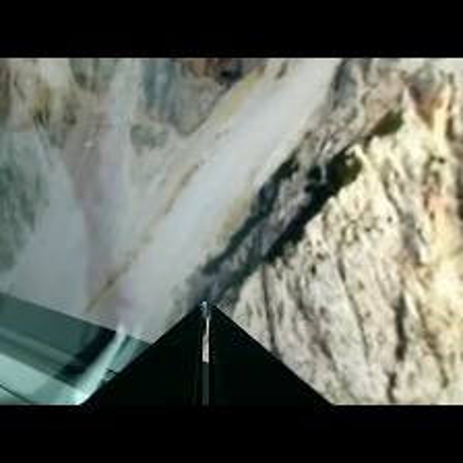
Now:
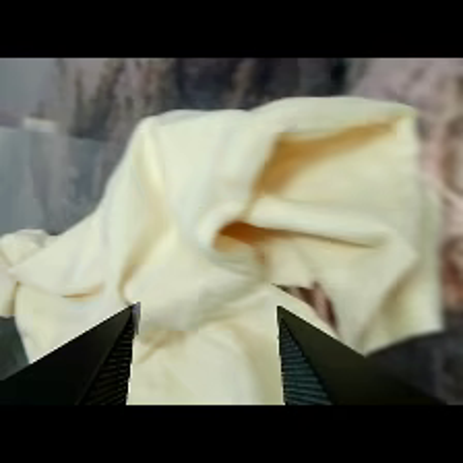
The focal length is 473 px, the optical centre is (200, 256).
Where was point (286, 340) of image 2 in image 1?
on the gripper
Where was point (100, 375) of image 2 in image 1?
on the gripper
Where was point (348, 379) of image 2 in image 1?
on the gripper
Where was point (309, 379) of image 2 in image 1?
on the gripper
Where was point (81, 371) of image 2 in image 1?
on the gripper
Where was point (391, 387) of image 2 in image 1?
on the gripper
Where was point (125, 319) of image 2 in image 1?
on the gripper
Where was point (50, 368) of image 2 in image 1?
on the gripper
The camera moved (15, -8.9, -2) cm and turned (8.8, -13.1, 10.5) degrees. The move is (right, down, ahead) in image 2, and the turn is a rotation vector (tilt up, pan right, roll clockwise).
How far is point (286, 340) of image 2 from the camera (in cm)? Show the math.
Match in image 1: it moves with the camera, so can't triangulate
Depth by eye ≈ 17.9 cm
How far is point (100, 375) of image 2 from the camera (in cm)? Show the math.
Match in image 1: it moves with the camera, so can't triangulate
Depth by eye ≈ 14.8 cm
